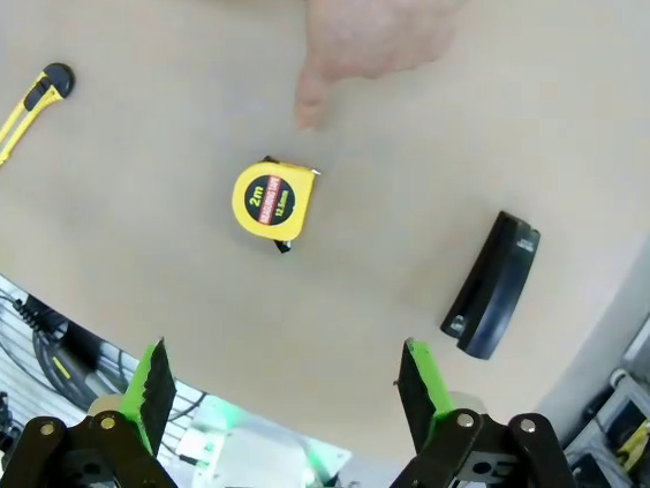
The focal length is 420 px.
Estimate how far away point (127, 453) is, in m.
0.080
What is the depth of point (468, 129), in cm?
30.5
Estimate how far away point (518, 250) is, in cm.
28.8
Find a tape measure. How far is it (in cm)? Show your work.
Pixel: (272, 193)
Opposite edges: (233, 191), (306, 213)
Size in pixels = √((306 − 233)² + (213 − 191)²) = 76 px
Actual size ≈ 5.8 cm
Distance = focal length × actual size / size in pixels = 420 × 5.8 / 76 = 32.1 cm
